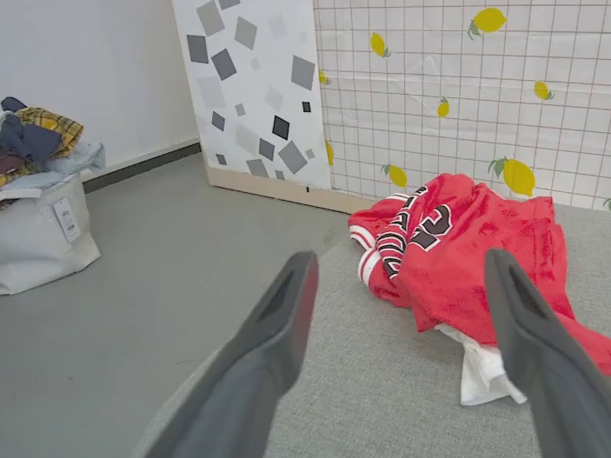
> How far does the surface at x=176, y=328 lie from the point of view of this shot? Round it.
39 inches
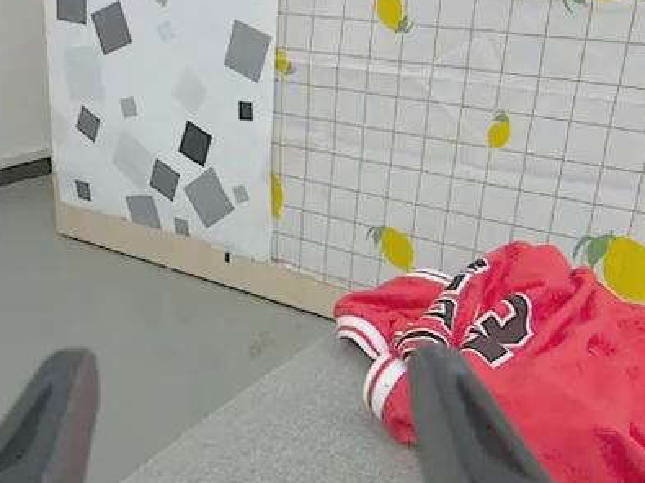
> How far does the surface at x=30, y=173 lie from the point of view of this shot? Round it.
82 inches
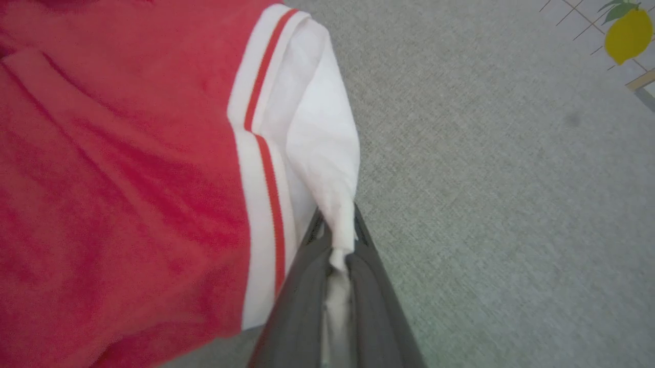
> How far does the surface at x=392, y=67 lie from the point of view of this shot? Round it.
5 inches
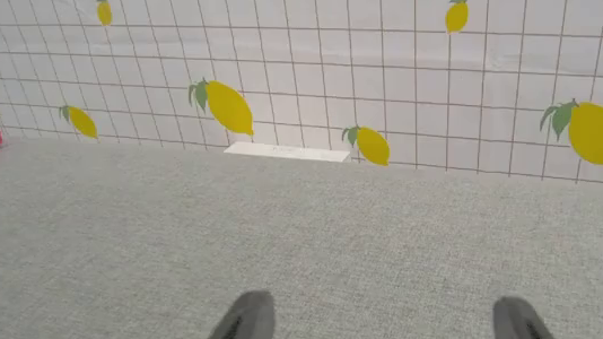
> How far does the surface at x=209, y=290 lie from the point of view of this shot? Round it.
9 inches
